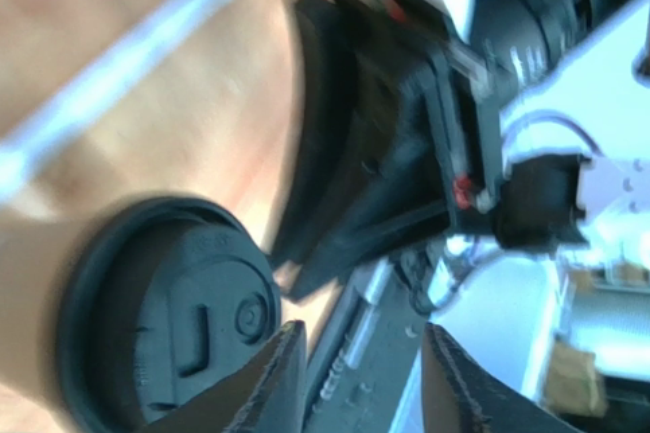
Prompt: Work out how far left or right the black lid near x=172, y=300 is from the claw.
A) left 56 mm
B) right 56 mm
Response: A)

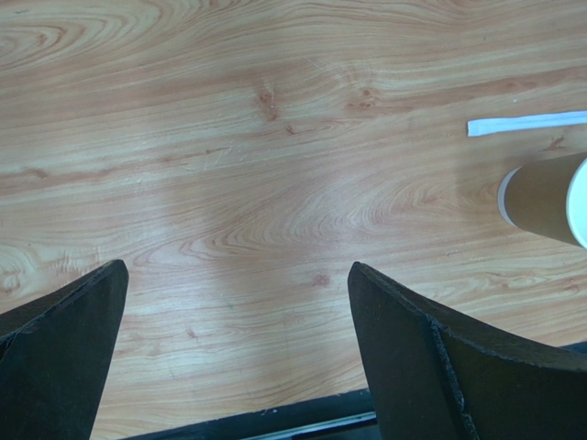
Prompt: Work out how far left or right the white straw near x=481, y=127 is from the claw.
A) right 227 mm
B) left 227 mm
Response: A)

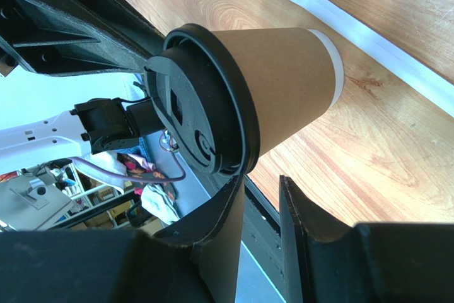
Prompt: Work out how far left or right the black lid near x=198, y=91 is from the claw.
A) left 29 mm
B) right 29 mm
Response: A)

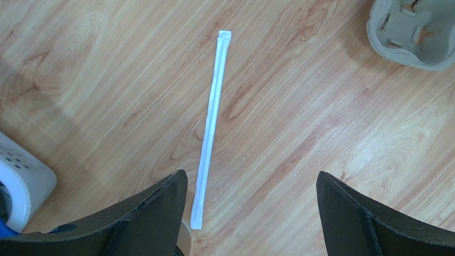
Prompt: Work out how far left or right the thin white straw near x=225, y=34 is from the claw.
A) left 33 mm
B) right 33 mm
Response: A)

